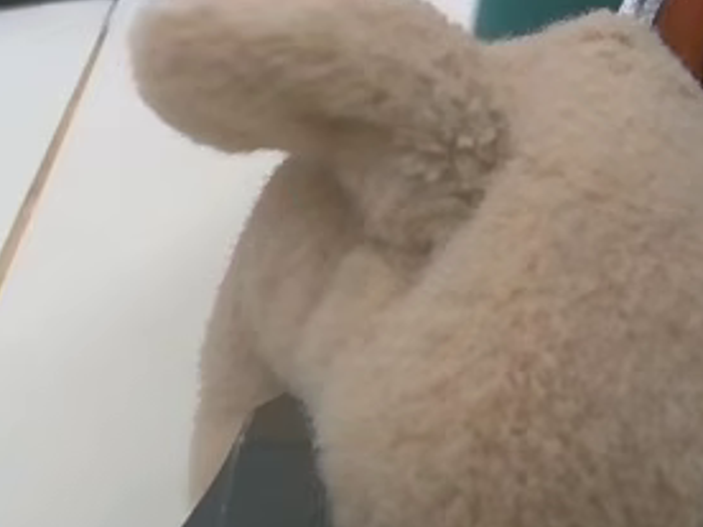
camera to pixel (x=592, y=406) distance pls
(Unit: centimeters) Reply in plain English.
The range from the camera to pixel (x=592, y=406) is 6.7cm.
Need depth of the plush charm located at (x=518, y=459) from the camera. (Unit: centimeters) Reply in plain English.
Judging by eye, the plush charm located at (x=518, y=459) is 6.6cm from the camera.
What's the range from the camera to pixel (x=533, y=355), in centimeters? Reply in plain English.
Along the camera's viewing axis, pixel (x=533, y=355) is 6.8cm out.
Looking at this photo, what's the depth of pixel (x=653, y=92), in centimeters? Reply in plain English.
Measured from the camera, pixel (x=653, y=92) is 8.4cm away.
Could you tell me how far apart pixel (x=594, y=126) and pixel (x=350, y=70) really are, in centimeters? Reply in plain English.
The Euclidean distance from pixel (x=594, y=126) to pixel (x=350, y=70) measures 2.0cm.
Report the depth value at pixel (x=523, y=118). (Unit: centimeters) Reply in plain English.
Relative to the camera, pixel (x=523, y=118) sits at a depth of 8.3cm.
So how far away from us is pixel (x=594, y=126) in this picture, in centimeters? Reply in plain English.
Measured from the camera, pixel (x=594, y=126) is 8.0cm away.
camera to pixel (x=398, y=245) distance pls
(Unit: centimeters) Reply in plain English.
The camera sees pixel (x=398, y=245) at a depth of 8.1cm.
